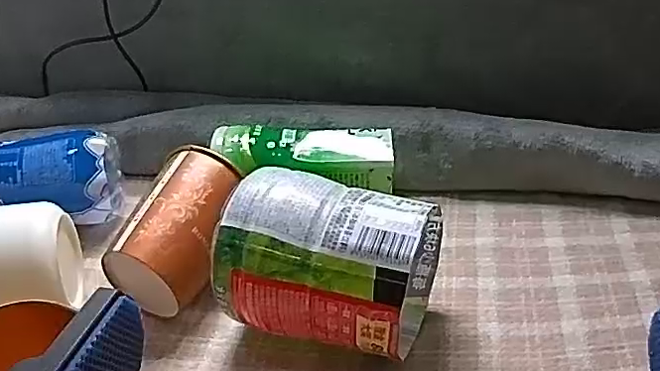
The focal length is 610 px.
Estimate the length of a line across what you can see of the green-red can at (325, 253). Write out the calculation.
True size ≈ 7.6 cm
Opposite edges: (303, 340), (343, 184)
Size in pixels = √((343 - 303)² + (340 - 184)²) = 161 px
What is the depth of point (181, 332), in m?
0.305
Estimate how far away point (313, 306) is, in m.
0.262
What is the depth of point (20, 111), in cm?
45.0
